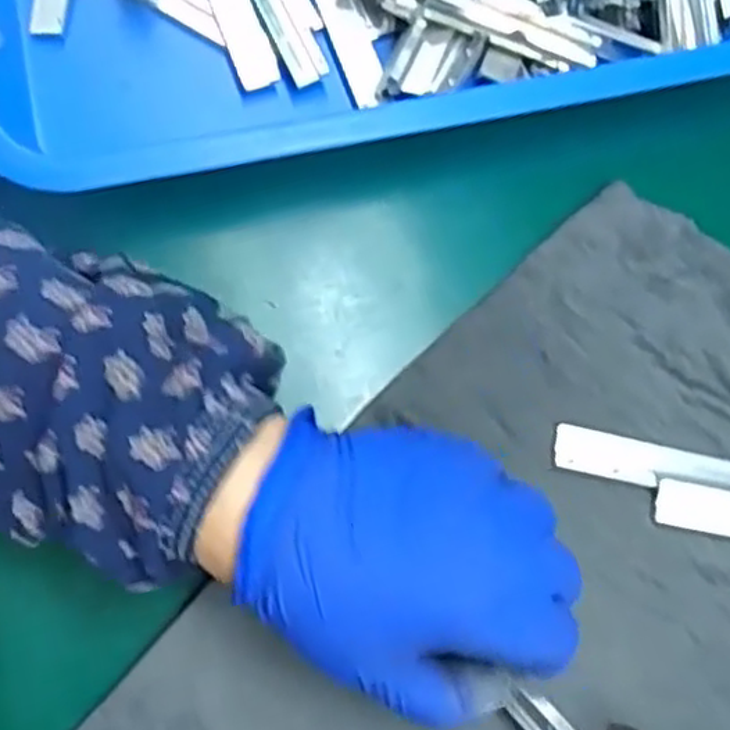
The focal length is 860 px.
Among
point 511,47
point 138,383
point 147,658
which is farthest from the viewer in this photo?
point 511,47

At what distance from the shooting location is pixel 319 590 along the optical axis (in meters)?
0.262

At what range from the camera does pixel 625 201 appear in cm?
38.1

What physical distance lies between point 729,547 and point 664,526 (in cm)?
2.6

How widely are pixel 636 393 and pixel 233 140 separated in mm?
194

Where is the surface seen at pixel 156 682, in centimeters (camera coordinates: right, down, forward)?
(-7.6, 11.4, 31.2)

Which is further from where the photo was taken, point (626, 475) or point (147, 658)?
point (626, 475)

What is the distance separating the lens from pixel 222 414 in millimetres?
273

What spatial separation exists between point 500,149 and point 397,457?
0.156 meters

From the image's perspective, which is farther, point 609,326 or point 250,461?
point 609,326

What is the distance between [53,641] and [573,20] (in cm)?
33.8

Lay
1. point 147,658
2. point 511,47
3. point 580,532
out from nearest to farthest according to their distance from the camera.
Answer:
point 147,658
point 580,532
point 511,47

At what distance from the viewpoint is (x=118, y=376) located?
10.31 inches

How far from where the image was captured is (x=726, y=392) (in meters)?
0.370

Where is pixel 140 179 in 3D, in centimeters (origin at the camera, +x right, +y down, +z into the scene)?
(-9.0, -7.4, 33.4)

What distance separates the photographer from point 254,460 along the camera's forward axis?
269mm

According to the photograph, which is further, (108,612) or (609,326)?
(609,326)

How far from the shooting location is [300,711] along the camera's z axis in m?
0.317

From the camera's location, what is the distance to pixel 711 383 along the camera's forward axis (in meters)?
0.370

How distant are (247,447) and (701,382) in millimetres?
201

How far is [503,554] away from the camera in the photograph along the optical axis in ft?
0.908

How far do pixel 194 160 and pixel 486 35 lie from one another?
14.7 centimetres

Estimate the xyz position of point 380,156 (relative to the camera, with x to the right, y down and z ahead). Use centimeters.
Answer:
(0.5, -8.7, 35.6)
